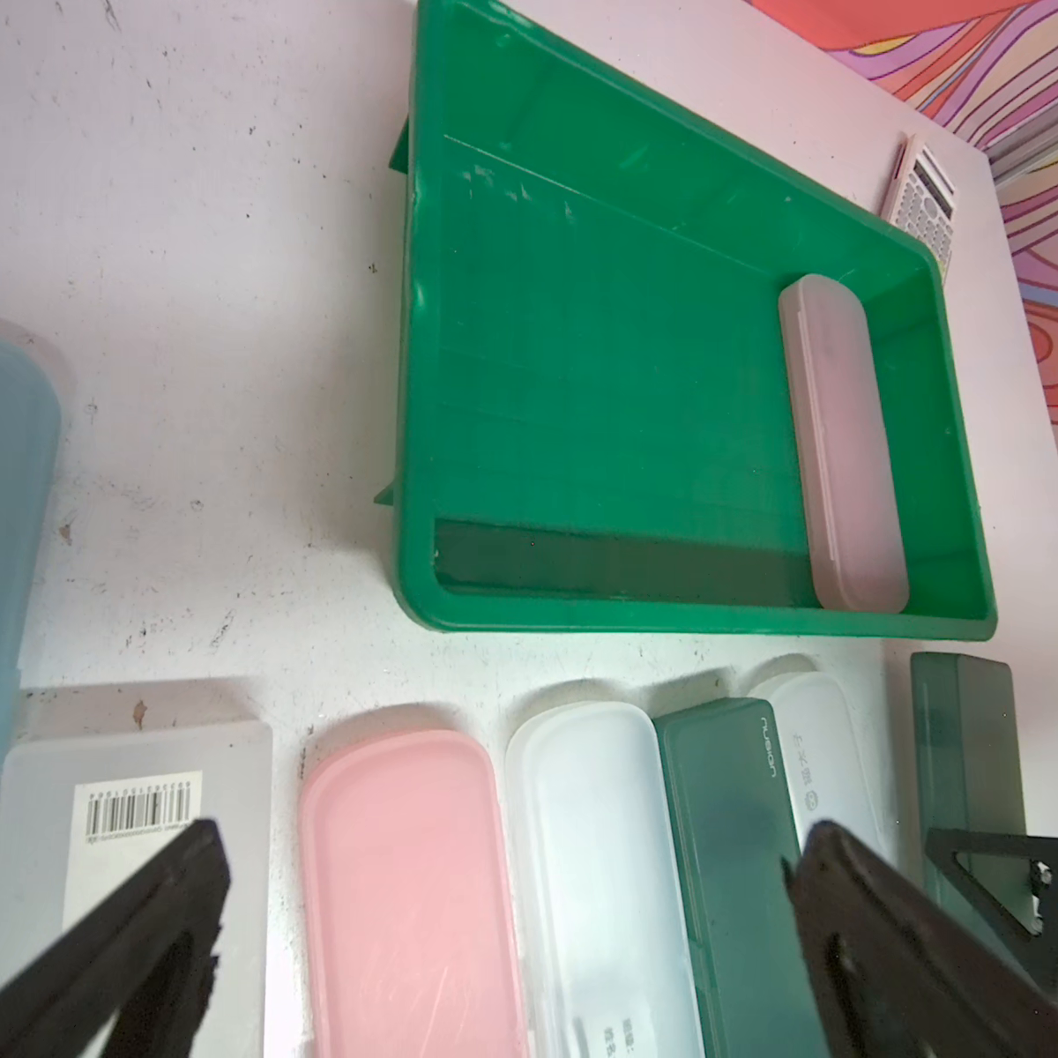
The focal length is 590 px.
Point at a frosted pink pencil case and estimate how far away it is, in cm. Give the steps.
Pixel: (403, 850)
Endpoints: (305, 910), (509, 890)
Size in the image = sqrt((509 - 305)^2 + (910 - 890)^2) = 205 px
True size ≈ 7.8 cm
Distance from the camera = focal length * true size / size in the image = 590 * 7.8 / 205 = 22.4 cm
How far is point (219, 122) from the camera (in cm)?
25.0
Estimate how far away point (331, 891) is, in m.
0.207
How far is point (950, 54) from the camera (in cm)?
56.9
